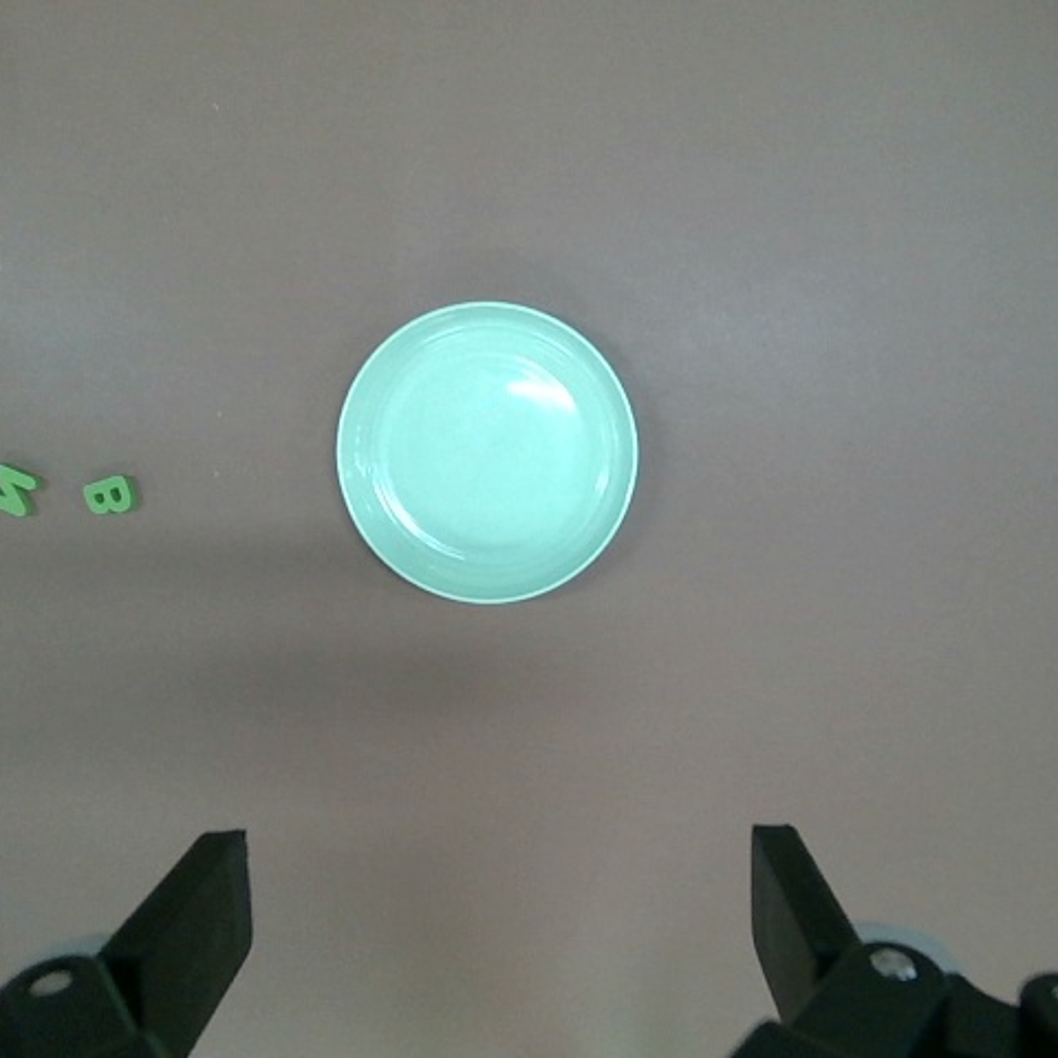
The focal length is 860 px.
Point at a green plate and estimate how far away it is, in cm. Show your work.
Location: (486, 455)
Edges: (336, 452), (638, 452)
Apparent span = 638 - 336 = 302 px
Real span ≈ 19.9 cm
Distance = focal length × real span / apparent span = 860 × 19.9 / 302 = 56.7 cm
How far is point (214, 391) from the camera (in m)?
0.582
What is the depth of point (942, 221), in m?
0.563
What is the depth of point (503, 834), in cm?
62.2
